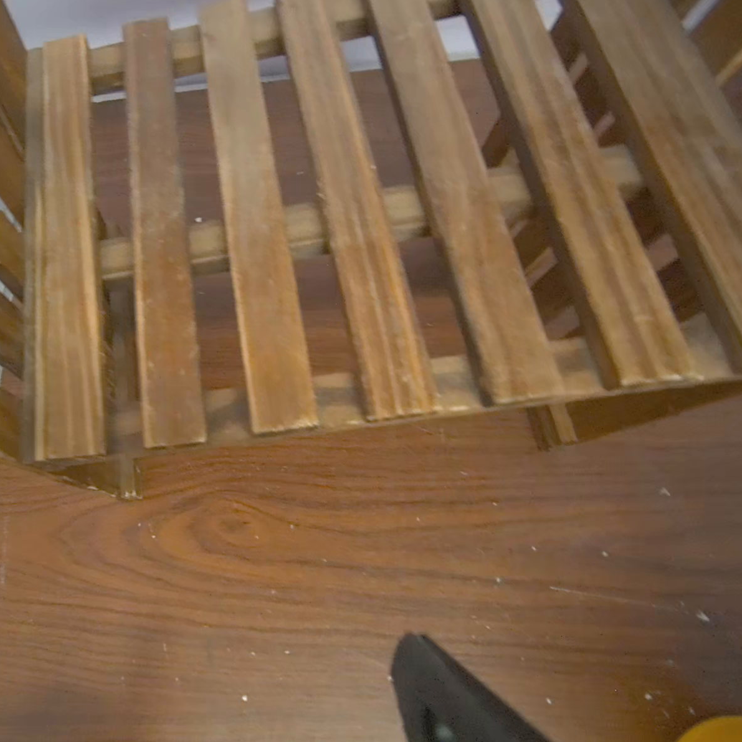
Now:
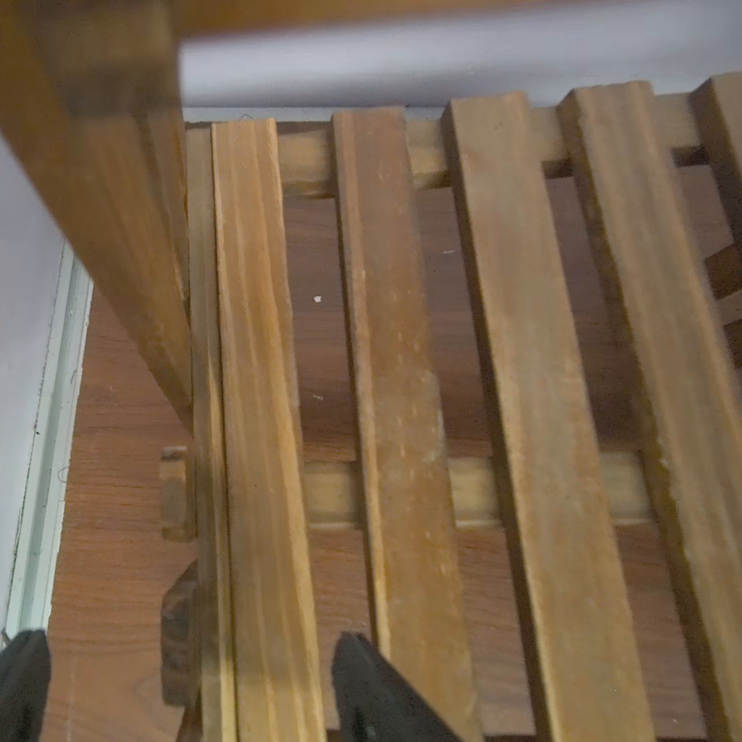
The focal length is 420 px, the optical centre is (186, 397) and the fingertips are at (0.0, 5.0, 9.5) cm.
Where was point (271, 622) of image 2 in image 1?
[68, 325]
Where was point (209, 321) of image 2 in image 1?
[37, 159]
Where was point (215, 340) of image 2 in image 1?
[40, 170]
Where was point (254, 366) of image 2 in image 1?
[64, 180]
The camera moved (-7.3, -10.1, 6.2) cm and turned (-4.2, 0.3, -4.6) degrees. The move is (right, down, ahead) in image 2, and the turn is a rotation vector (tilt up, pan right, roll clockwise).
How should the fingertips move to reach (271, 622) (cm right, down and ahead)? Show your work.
Same point in image 1: (68, 325)
Lens distortion: small
Without the rotation = (68, 325) rotated by (4.2, -0.3, 4.6) degrees = (71, 283)
Shift in y = 283 - 622 = -339 px
Pixels from centre = 283 - 397 = -114 px
Depth = (focal length · move down - pixels from centre · move ahead) / shift = (420 · (-10.1) - (-114) · 6.2) / (-339) = (-4242 - (-706.8)) / (-339) = -3535.2 / (-339) = 10.4 cm
Right of the camera ≈ 2.1 cm
Down from the camera ≈ 5.2 cm
Offset = (right, down, depth) - fingertips = (2.1, 5.2, 10.4) - (0.0, 5.0, 9.5) = (2.1, 0.2, 0.9) cm
Between the fingers? maybe
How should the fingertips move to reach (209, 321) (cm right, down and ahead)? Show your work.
Same point in image 1: (37, 159)
Lens distortion: small, but non-square pixels can throw off triangulation
Depth by eye ≈ 12.3 cm
Right of the camera = (x - centre x) · depth / focal length = (209 - 186) · 12.3 / 420 = 0.7 cm
Down from the camera = (y - centre y) · depth / focal length = (321 - 397) · 12.3 / 420 = -2.2 cm
Offset = (right, down, depth) - fingertips = (0.7, -2.2, 12.3) - (0.0, 5.0, 9.5) = (0.7, -7.2, 2.8) cm
Between the fingers? no
